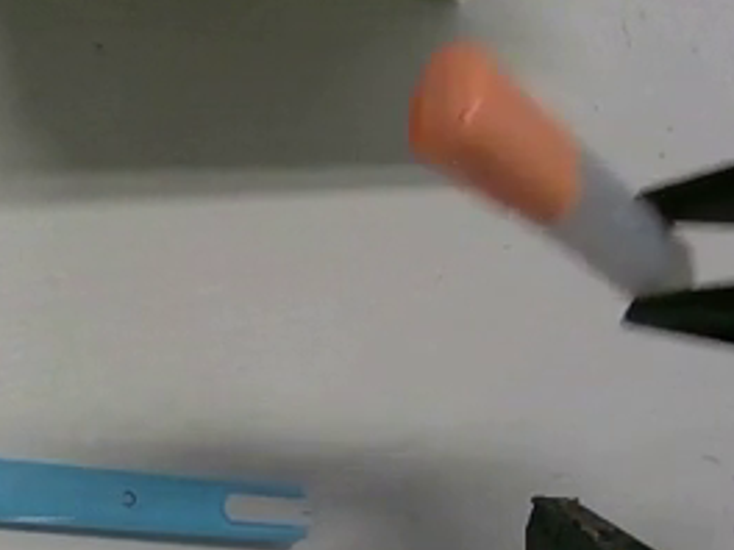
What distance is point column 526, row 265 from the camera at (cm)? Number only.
49.3
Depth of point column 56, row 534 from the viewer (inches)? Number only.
12.2
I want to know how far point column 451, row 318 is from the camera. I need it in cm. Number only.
45.1
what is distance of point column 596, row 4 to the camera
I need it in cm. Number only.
60.0
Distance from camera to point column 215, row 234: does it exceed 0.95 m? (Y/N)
N
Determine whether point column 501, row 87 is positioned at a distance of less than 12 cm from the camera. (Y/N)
N
